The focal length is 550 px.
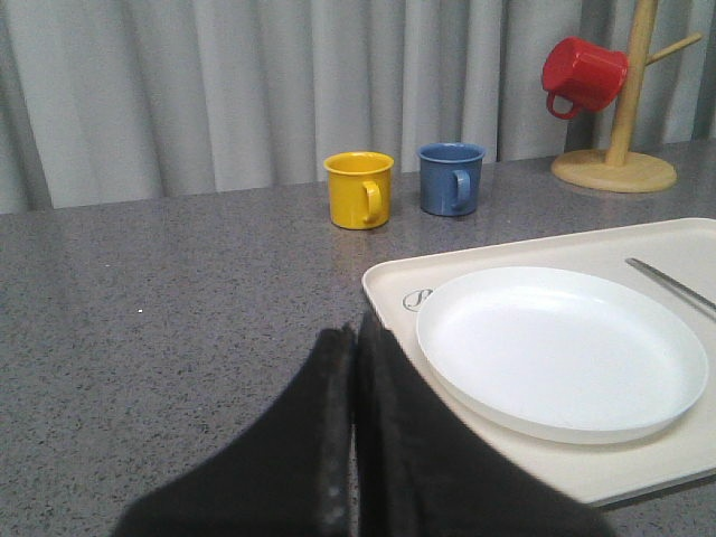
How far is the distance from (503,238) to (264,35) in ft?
1.28

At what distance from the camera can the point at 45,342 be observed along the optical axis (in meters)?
0.43

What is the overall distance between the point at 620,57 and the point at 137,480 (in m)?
0.66

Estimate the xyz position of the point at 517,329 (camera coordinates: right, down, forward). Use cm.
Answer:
(12.0, 6.5, 41.8)

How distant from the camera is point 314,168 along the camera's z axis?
0.77m

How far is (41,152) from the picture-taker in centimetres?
67.1

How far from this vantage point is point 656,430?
1.018 feet

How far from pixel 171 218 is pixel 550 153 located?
555 millimetres

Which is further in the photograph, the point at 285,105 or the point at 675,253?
the point at 285,105

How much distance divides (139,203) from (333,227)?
275 mm

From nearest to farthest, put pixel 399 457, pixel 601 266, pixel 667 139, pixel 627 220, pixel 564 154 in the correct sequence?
pixel 399 457 < pixel 601 266 < pixel 627 220 < pixel 564 154 < pixel 667 139

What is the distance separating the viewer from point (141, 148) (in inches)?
27.38

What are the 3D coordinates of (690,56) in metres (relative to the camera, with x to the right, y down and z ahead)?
(0.488, -0.276, 0.814)

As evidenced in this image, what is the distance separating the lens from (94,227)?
2.104 feet

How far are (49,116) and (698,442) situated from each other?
2.317 feet

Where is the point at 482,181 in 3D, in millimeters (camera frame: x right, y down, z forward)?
(167, -84, 741)

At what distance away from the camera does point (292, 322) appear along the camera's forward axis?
0.44 meters

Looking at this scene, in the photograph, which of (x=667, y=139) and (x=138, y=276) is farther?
(x=667, y=139)

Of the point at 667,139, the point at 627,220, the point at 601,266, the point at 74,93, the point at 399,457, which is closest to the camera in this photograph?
the point at 399,457

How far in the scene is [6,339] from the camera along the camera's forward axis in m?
0.44

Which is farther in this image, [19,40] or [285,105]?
[285,105]

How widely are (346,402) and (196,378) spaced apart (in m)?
0.32

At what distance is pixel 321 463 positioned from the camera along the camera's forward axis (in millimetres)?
68
